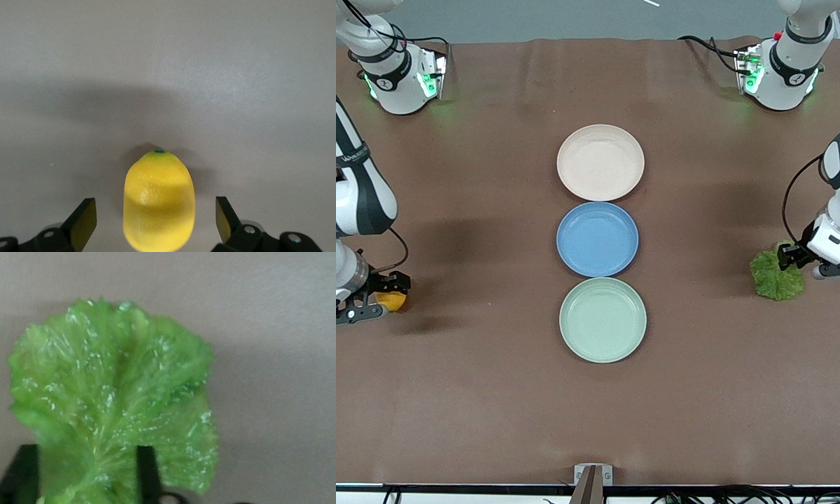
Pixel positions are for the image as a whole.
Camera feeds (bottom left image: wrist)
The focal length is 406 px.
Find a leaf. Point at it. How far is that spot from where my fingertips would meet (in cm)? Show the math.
Where the fingertips would meet: pixel (85, 482), depth ≈ 16.4 cm
Leaf: pixel (118, 379), depth ≈ 19.3 cm
Forward = object depth - fingertip depth = 19.3 - 16.4 = 2.9 cm
Right of the fingertips ≈ 1.4 cm
Down from the fingertips ≈ -3.9 cm
Straight-line distance = sqrt(forward^2 + right^2 + down^2) = sqrt(2.9^2 + 1.4^2 + (-3.9)^2) = 5.1 cm
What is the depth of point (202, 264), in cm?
22.0
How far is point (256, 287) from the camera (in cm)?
22.5
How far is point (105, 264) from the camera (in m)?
0.21
